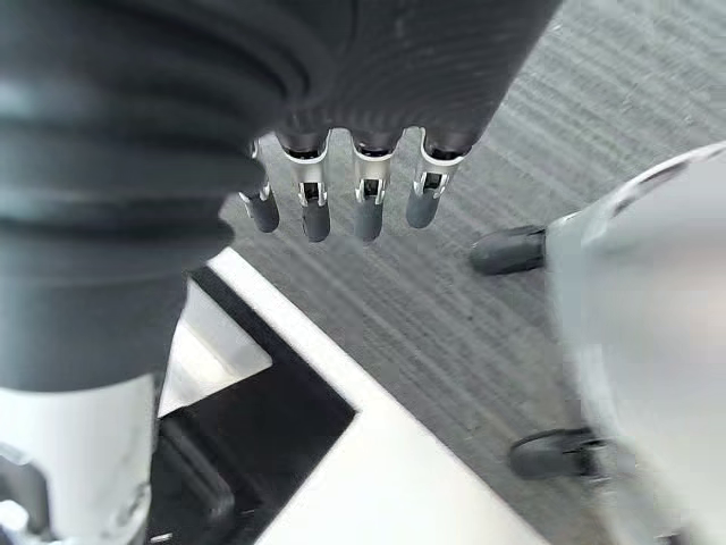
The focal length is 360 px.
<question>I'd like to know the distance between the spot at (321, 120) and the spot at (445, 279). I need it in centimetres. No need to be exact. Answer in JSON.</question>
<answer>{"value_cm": 55}</answer>
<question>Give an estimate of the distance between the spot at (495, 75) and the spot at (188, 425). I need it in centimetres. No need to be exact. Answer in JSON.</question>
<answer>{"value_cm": 33}</answer>
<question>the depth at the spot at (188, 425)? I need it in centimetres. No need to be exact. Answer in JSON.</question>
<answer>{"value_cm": 31}</answer>
